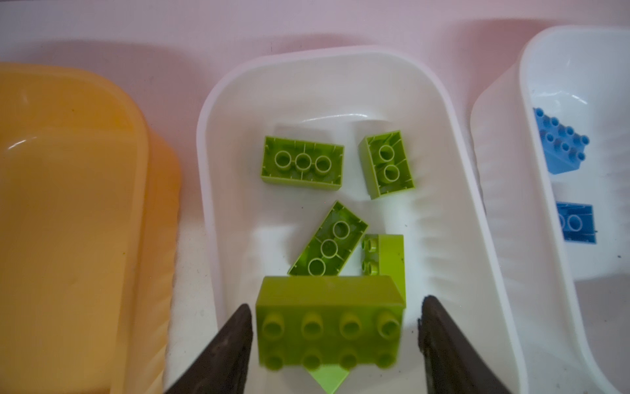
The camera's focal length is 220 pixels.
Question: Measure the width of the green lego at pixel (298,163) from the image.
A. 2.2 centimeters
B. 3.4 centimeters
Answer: B

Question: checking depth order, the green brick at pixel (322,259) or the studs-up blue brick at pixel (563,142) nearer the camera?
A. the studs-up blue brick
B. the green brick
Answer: B

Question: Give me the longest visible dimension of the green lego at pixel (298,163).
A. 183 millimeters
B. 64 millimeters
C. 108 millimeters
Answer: B

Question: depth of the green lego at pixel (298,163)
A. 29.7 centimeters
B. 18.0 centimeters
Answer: B

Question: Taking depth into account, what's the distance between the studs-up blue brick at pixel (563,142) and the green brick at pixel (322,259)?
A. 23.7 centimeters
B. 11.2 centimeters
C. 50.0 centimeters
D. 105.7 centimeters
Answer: A

